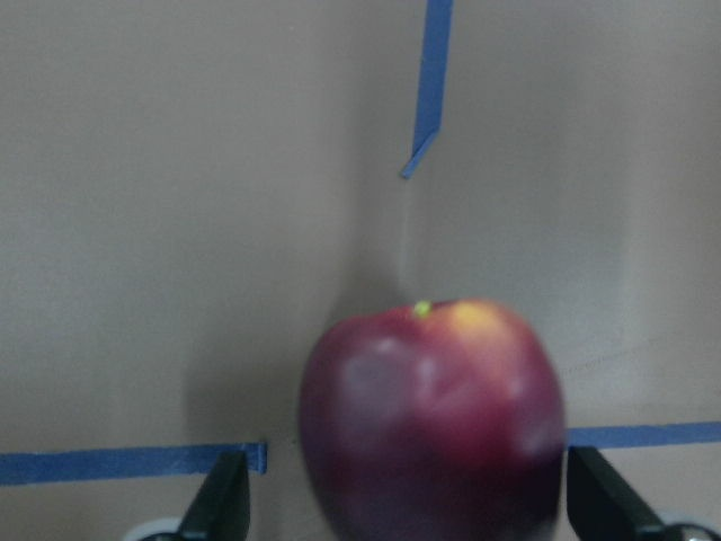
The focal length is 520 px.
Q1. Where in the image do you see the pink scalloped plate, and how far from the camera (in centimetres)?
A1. Can't see any pink scalloped plate

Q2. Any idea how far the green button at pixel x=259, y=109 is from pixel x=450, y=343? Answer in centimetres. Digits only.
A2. Not visible

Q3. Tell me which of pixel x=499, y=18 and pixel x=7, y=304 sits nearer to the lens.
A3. pixel x=7, y=304

